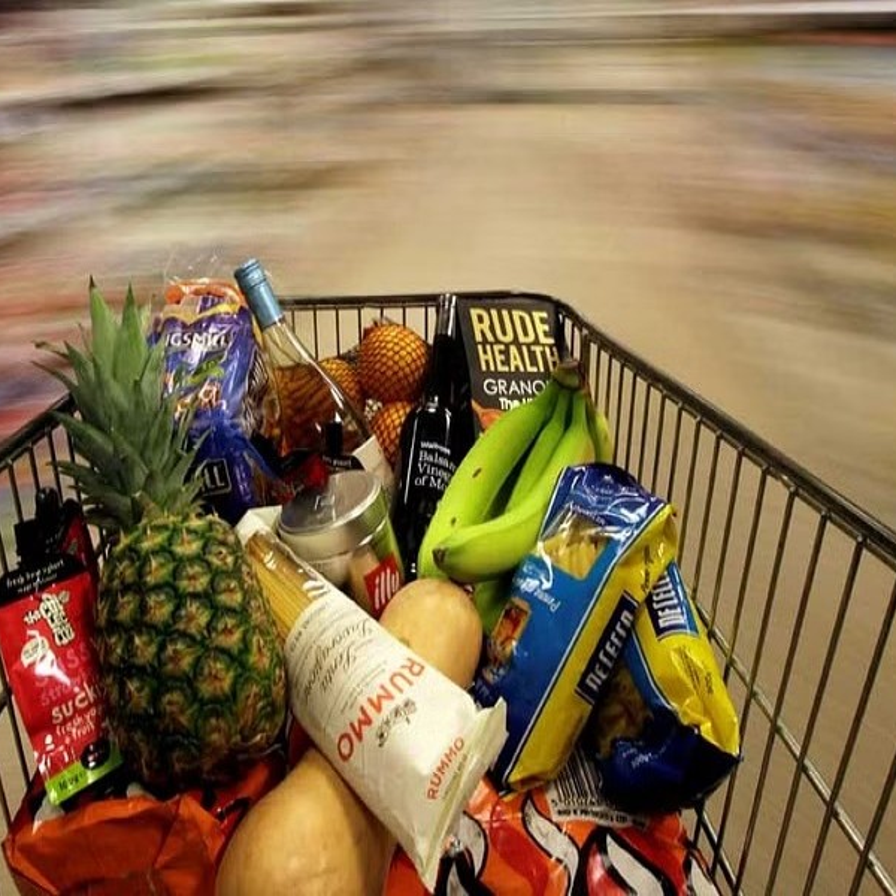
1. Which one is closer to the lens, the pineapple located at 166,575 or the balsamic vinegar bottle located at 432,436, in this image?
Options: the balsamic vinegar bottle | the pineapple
the pineapple
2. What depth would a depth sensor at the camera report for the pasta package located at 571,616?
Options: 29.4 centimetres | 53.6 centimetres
53.6 centimetres
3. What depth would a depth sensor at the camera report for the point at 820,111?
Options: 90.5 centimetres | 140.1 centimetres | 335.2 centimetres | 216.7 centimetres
90.5 centimetres
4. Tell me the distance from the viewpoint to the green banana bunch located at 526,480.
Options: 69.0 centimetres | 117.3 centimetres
69.0 centimetres
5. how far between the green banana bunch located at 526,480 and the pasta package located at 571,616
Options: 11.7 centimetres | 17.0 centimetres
17.0 centimetres
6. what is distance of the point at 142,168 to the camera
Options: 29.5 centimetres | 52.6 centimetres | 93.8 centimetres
93.8 centimetres
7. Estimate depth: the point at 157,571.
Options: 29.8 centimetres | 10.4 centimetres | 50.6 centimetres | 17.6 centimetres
50.6 centimetres
